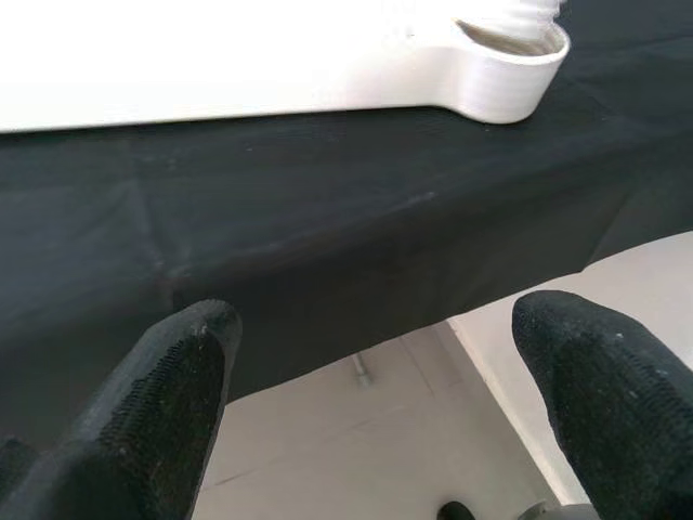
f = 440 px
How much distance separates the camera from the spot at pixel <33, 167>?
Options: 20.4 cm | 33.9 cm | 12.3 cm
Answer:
20.4 cm
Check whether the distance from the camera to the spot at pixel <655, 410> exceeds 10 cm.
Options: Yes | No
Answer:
No
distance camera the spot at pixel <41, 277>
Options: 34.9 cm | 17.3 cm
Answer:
17.3 cm
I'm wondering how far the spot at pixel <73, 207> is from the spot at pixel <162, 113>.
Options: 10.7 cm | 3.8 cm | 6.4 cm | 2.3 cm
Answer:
6.4 cm
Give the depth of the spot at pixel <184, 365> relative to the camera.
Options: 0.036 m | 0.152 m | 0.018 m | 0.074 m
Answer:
0.074 m
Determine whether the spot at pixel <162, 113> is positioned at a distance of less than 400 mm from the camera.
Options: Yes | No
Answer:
Yes
